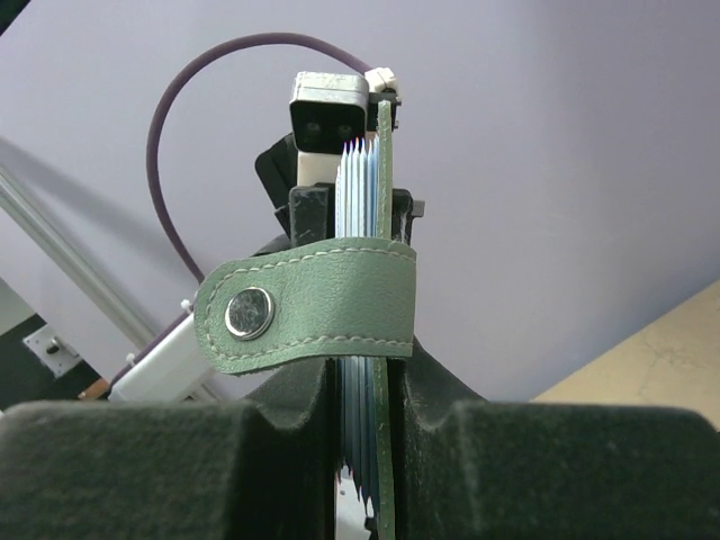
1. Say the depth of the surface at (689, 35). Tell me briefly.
From where the picture was taken, the surface at (689, 35) is about 57.5 cm away.
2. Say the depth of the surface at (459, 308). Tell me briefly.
From where the picture was taken, the surface at (459, 308) is about 70.2 cm away.
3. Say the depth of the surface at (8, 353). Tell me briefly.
From where the picture was taken, the surface at (8, 353) is about 103.3 cm away.
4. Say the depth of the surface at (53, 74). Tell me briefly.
From where the picture was taken, the surface at (53, 74) is about 63.5 cm away.
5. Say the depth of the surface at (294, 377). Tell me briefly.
From where the picture was taken, the surface at (294, 377) is about 9.2 cm away.
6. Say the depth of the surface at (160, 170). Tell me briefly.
From where the picture was taken, the surface at (160, 170) is about 67.0 cm away.
